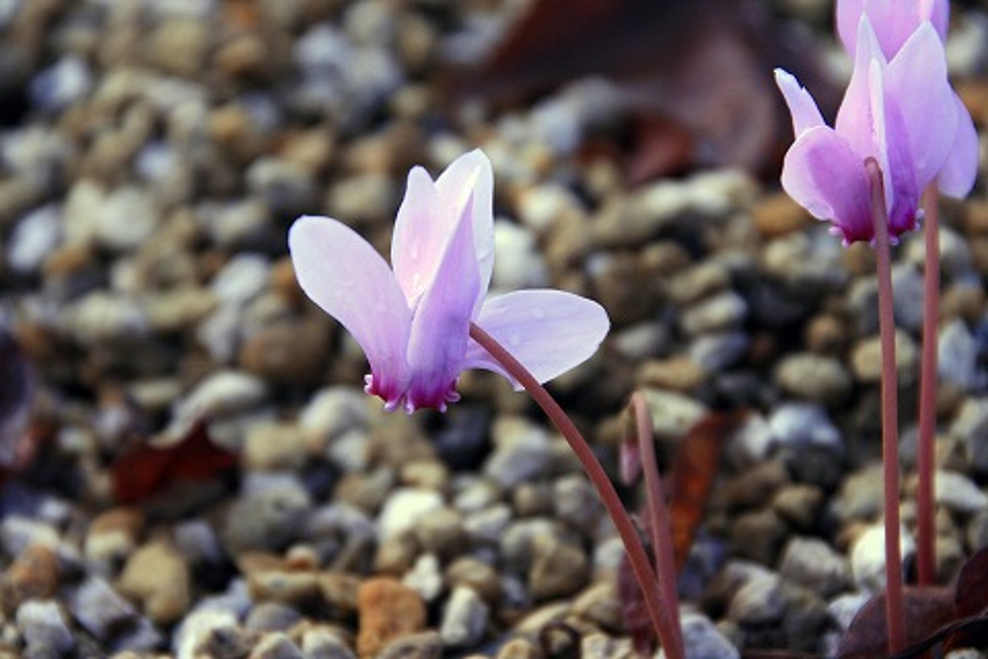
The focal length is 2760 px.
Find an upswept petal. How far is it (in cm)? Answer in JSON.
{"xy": [443, 322], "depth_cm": 24.7}
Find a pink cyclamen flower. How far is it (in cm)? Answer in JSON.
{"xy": [437, 291], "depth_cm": 24.5}
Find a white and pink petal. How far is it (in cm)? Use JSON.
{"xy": [540, 332], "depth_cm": 25.6}
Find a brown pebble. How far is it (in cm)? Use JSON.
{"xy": [289, 351], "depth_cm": 35.1}
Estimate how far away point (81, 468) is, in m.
0.34
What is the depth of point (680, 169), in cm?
37.8
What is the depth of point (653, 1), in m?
0.40
